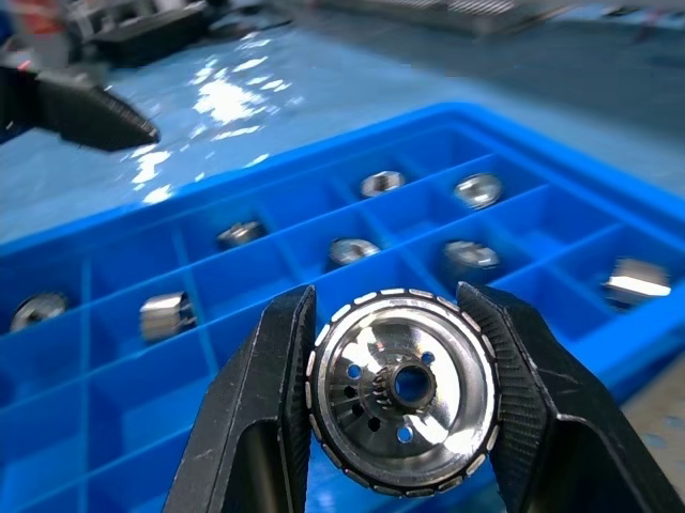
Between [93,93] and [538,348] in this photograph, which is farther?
[93,93]

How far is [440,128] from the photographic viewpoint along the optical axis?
0.966 feet

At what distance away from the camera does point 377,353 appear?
80 mm

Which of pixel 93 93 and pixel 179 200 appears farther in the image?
pixel 179 200

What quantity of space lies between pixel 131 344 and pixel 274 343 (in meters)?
0.18

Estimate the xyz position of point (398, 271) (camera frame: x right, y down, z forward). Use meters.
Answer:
(0.034, 0.007, 0.224)

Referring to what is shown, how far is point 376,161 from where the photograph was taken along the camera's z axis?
0.29 metres

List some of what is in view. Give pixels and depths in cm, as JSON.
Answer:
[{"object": "metal rollers", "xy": [400, 388], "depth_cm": 7.6}]

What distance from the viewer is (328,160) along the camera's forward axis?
0.898 feet

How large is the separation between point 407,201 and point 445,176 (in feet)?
0.10

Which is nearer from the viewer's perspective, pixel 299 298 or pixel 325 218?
pixel 299 298

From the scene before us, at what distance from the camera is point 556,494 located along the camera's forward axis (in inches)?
2.51

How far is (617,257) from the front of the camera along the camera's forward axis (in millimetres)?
209

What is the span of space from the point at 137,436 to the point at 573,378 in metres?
0.18

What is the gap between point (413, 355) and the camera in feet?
0.26

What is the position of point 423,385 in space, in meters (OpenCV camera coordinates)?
(0.016, 0.023, 0.076)

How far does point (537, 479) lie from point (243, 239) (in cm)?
20.9

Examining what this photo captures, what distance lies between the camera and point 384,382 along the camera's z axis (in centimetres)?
7.6
